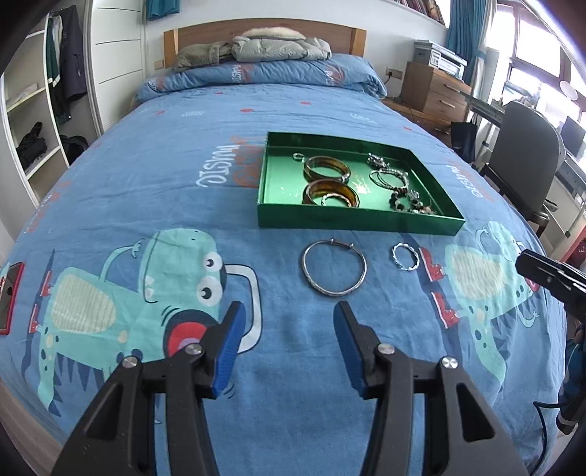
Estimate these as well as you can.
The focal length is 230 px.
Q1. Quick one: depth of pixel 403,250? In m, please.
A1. 0.255

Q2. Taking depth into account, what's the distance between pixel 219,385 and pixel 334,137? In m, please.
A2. 0.426

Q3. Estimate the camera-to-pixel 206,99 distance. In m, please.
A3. 0.745

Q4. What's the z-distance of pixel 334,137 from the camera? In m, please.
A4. 0.387

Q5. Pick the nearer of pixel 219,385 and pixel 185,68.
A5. pixel 219,385

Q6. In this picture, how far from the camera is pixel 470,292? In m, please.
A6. 0.222

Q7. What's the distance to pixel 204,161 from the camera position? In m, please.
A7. 0.360

